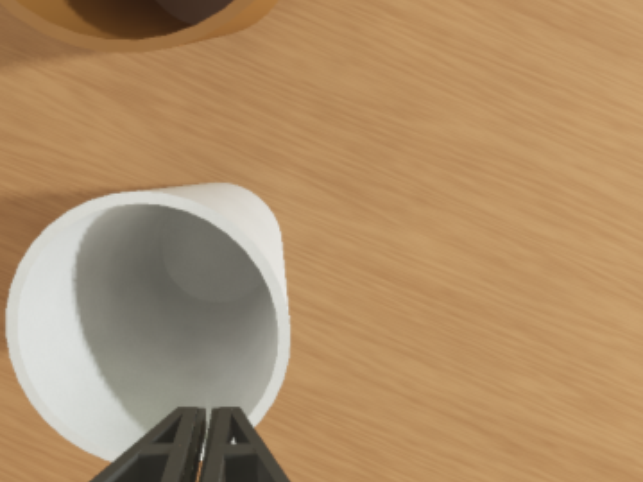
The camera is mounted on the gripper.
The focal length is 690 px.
Find out if the cup near (x=151, y=312) is farther than 6.6 inches from the camera
Yes or no? yes
Find out if the spot at (x=251, y=61) is farther than 20 inches from the camera
Yes or no? no
Find out if the spot at (x=620, y=146) is farther than 7.5 inches from the camera
Yes or no? yes
Find out if the spot at (x=258, y=63) is farther than 7 inches from the camera
Yes or no? yes
Find out if the spot at (x=317, y=273) is farther than 5 inches from the camera
Yes or no? yes
Find out if the spot at (x=421, y=375) is farther than 6 inches from the camera
Yes or no? yes
What's the length of the vector from the spot at (x=251, y=61) to the cup near (x=151, y=312)? 4.0 inches
Tell me the distance from the viewpoint to the spot at (x=330, y=332). 11.3 inches
